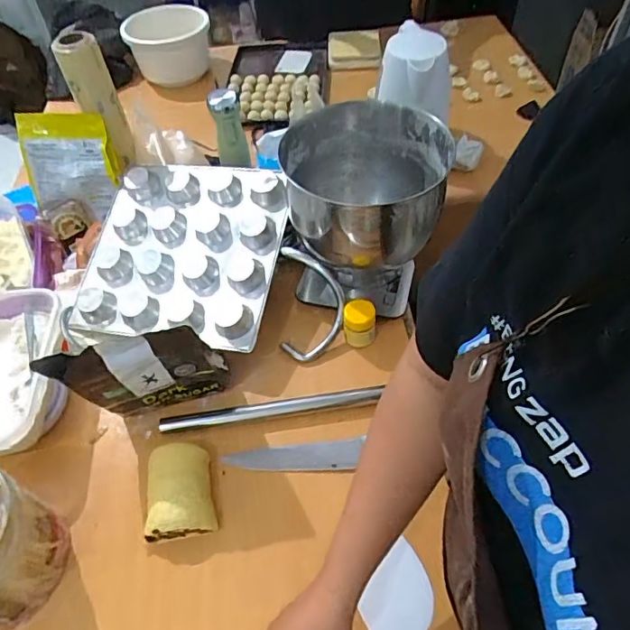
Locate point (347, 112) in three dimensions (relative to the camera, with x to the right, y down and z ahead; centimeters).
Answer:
(4.7, -29.8, 74.9)

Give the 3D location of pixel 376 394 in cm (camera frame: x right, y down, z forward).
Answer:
(8.3, 10.8, 68.5)

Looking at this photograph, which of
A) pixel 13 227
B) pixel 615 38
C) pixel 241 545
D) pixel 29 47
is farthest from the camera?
pixel 29 47

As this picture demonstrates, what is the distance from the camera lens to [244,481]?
644 millimetres

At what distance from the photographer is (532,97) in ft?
3.638

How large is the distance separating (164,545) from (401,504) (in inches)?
12.19

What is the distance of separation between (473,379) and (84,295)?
24.74 inches

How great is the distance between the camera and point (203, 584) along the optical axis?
1.902 ft

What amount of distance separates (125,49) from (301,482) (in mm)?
1068

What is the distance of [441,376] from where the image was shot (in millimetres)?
423

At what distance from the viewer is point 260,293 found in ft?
2.380

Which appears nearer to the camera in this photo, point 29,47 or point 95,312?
point 95,312

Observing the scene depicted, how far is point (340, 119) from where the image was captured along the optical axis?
74.8 centimetres

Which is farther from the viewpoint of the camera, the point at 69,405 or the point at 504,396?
the point at 69,405

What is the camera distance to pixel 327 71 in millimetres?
1232

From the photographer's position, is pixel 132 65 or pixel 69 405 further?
pixel 132 65

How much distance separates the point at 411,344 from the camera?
0.430 meters

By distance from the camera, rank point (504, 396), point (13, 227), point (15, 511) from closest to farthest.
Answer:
point (504, 396) → point (15, 511) → point (13, 227)

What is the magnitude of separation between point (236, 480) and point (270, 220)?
1.239ft

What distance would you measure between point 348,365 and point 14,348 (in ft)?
1.549

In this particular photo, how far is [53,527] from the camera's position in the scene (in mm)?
594

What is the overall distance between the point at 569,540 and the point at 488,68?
3.980 ft

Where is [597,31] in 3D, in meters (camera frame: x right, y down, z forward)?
(1.006, -1.009, 1.810)
